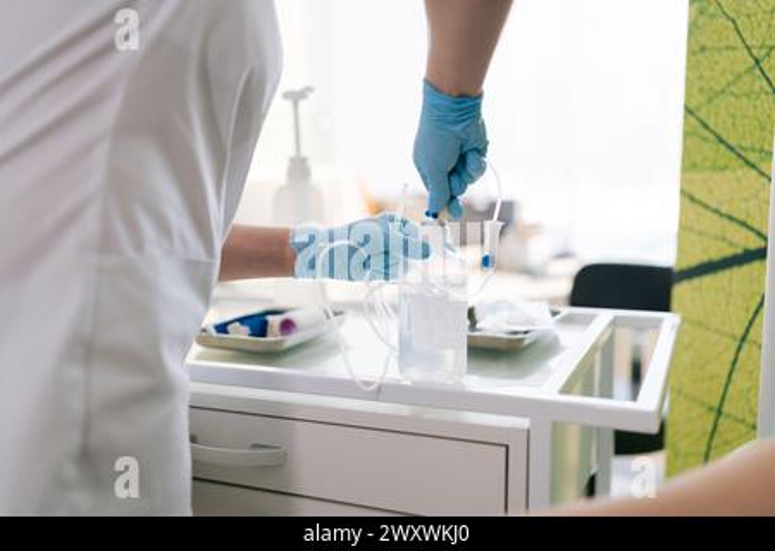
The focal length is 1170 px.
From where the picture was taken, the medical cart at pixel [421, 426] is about 4 ft away.
